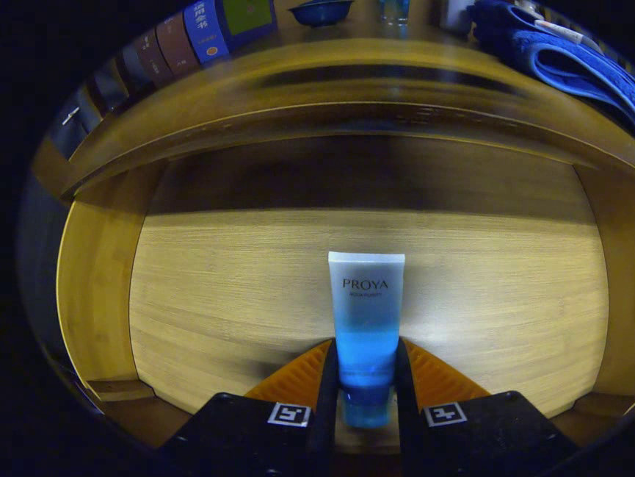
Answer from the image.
Q: Which sits further from the lens, the blue-and-white cosmetic tube near 365,307 or the spot at 176,253?
A: the spot at 176,253
Q: Measured from the camera, is the spot at 401,196 farther than the spot at 261,399? (yes/no)
A: yes
Q: Which is nearer to us in this shot, the spot at 408,347 or the spot at 284,273?
A: the spot at 408,347
Q: The spot at 171,309 — depth? Round it.
A: 0.17 meters
Q: Compute the depth of the spot at 431,275 in camera coordinates. Round it.
A: 0.14 meters
Q: What's the length of the vector from the spot at 261,399 to the spot at 176,253? Round it.
A: 0.17 meters
